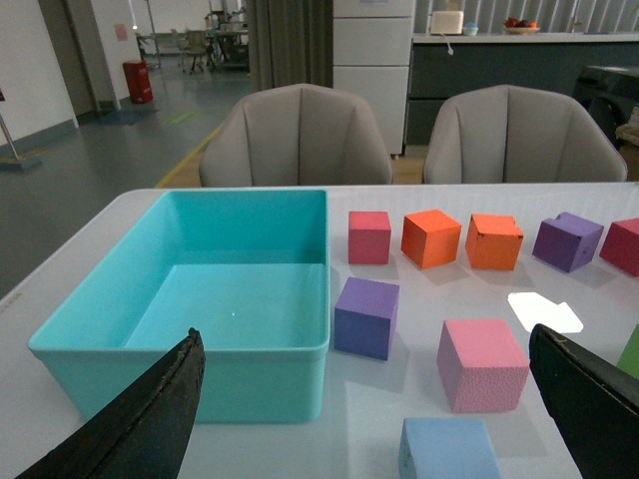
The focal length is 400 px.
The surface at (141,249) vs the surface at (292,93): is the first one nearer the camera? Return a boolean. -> True
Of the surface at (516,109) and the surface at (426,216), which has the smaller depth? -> surface at (426,216)
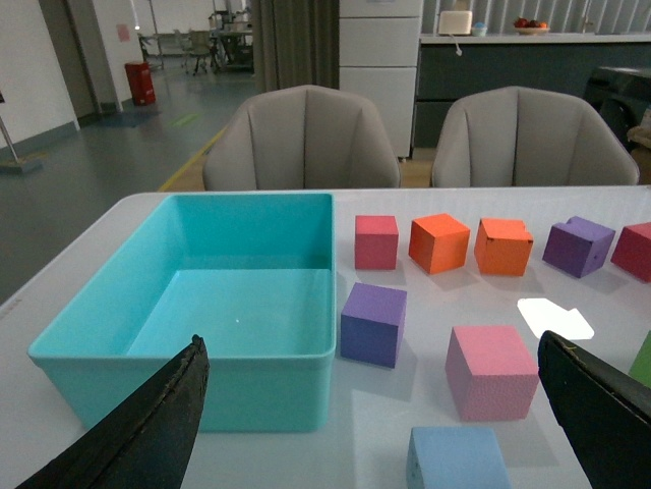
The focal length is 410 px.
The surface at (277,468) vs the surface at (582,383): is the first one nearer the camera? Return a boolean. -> False
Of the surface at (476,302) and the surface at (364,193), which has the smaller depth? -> surface at (476,302)
